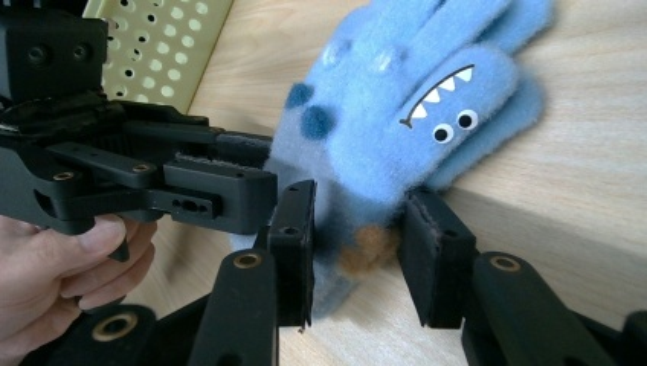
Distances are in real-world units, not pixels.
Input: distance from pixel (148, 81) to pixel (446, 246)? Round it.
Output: approx. 0.27 metres
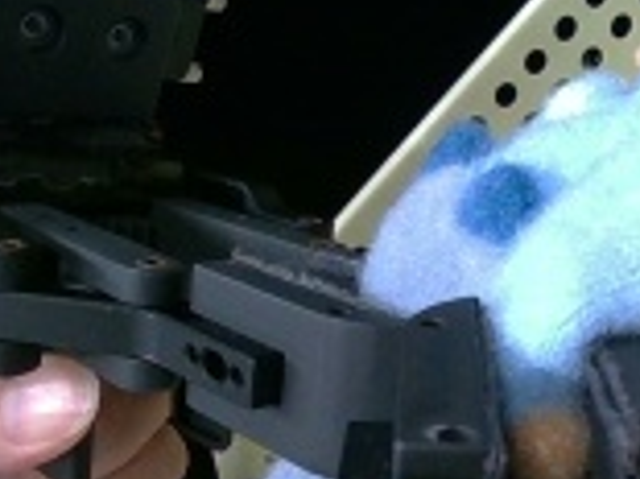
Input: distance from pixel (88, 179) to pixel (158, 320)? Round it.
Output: approx. 0.06 metres
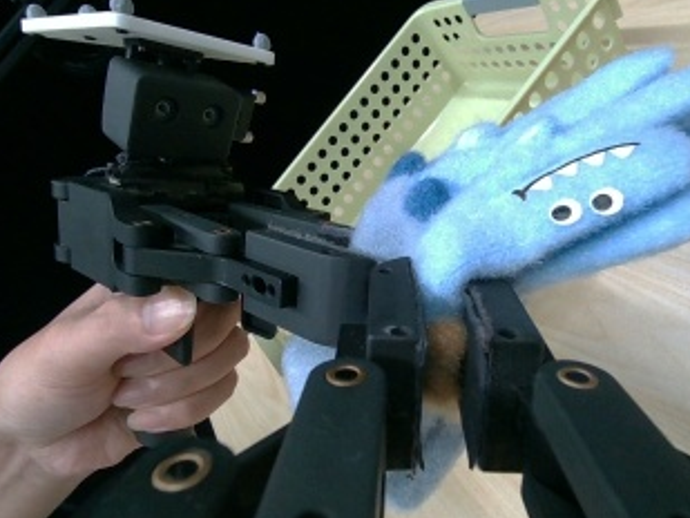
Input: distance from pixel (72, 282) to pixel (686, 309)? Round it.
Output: approx. 0.98 metres
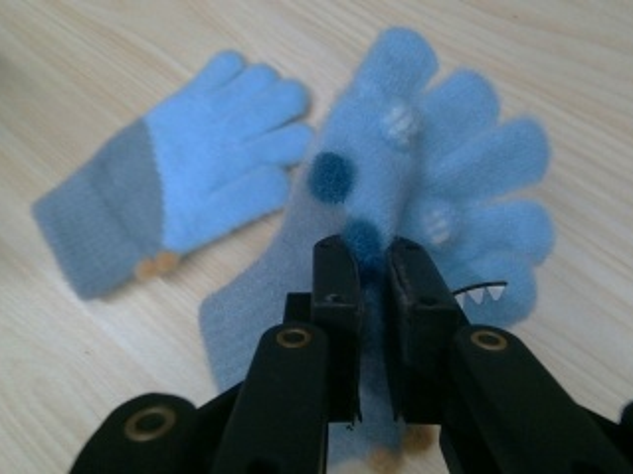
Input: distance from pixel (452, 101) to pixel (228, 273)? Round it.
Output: approx. 0.13 metres
